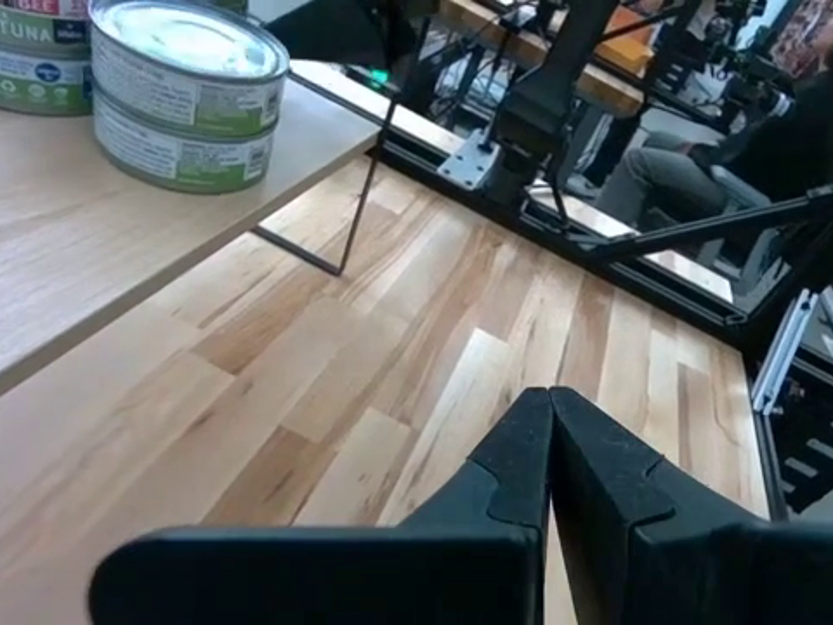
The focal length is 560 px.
The up/down move of the end effector in its own frame that lines it up with the green-labelled tuna tin at (191, 66) is 3.0 inches up.
Counting only the direction the gripper points, the green-labelled tuna tin at (191, 66) is ahead of the jaw tips by 6.7 inches.
Compared with the jaws, the green-labelled tuna tin at (191, 66) is off to the left.
